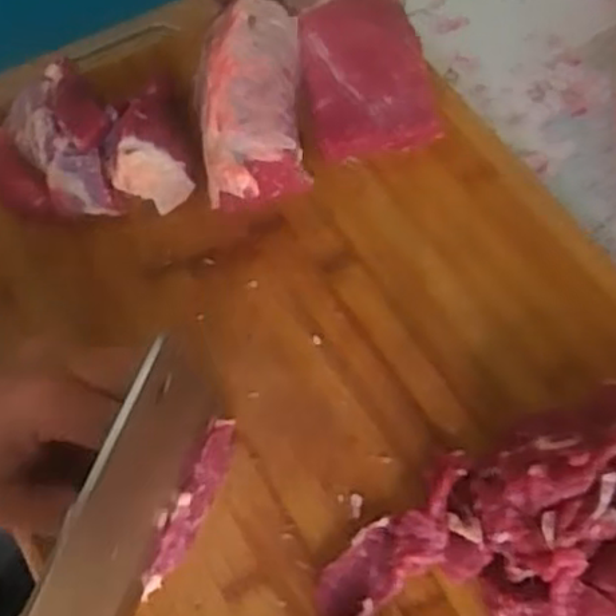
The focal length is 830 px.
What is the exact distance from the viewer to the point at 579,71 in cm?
60.8

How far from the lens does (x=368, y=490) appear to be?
0.42 meters

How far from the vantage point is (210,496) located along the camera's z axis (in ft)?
1.33

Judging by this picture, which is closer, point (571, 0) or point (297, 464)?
point (297, 464)

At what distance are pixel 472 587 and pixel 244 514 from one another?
110 mm

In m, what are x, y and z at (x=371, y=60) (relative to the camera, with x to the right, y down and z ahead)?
(0.039, -0.153, 0.495)

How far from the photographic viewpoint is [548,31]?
2.022ft

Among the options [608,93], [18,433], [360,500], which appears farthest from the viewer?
[608,93]

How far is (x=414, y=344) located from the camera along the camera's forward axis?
464 millimetres

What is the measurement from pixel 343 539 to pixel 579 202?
288 millimetres

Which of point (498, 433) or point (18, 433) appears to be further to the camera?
point (498, 433)

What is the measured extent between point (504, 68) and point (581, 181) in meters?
0.11

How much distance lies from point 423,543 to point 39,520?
6.81 inches

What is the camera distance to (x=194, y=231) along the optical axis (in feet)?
1.56

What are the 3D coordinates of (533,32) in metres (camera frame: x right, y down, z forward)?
(0.174, -0.213, 0.617)

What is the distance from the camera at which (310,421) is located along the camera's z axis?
17.26 inches

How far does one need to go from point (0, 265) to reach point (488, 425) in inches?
10.91

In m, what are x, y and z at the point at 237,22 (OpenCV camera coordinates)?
(-0.038, -0.157, 0.436)

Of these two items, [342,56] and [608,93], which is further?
[608,93]

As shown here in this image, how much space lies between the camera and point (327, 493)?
42.2cm

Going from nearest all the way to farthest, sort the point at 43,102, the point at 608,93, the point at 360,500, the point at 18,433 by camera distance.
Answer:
the point at 18,433, the point at 360,500, the point at 43,102, the point at 608,93

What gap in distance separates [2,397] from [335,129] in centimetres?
24.5

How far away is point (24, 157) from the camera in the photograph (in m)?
0.48
